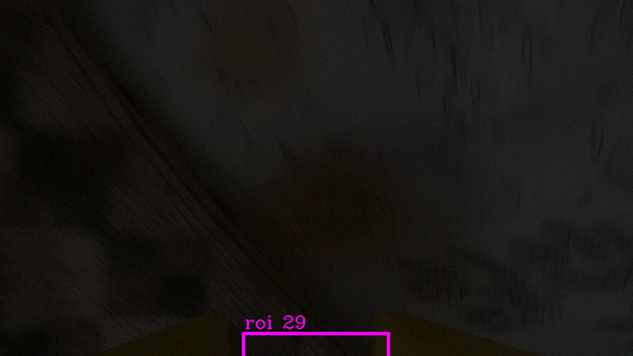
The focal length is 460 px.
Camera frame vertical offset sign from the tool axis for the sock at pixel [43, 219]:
Up.
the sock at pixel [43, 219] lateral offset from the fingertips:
Left: 5.6 cm.
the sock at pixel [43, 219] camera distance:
10.0 cm.
